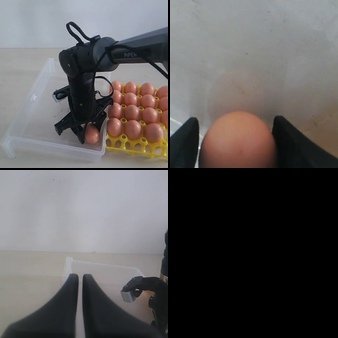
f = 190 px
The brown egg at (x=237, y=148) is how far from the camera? 9.4 centimeters.
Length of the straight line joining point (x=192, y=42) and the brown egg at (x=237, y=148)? 5.5 centimeters.
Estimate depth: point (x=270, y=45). 9.2 centimeters.
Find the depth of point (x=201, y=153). 10.0 centimeters.
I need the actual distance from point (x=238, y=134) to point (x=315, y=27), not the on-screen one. 6.1 centimeters.
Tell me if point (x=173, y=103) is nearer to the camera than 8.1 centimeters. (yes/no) No.
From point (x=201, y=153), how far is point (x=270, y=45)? 6.5 centimeters.
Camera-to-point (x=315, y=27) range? 8.8 centimeters.
